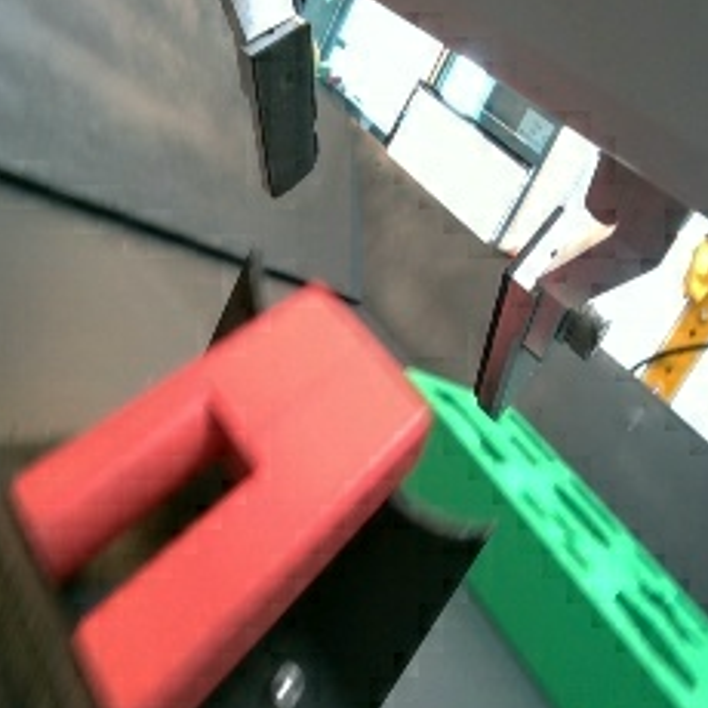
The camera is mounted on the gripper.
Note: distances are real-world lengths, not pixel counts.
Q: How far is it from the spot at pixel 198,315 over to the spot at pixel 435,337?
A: 34.7 centimeters
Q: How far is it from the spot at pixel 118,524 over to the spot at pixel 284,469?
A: 4.5 centimeters
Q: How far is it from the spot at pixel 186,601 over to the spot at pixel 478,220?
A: 239.2 centimeters
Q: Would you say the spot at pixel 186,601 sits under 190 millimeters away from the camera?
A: Yes
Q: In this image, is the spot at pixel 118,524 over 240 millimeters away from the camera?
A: No
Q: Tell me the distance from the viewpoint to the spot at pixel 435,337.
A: 59.8 centimeters
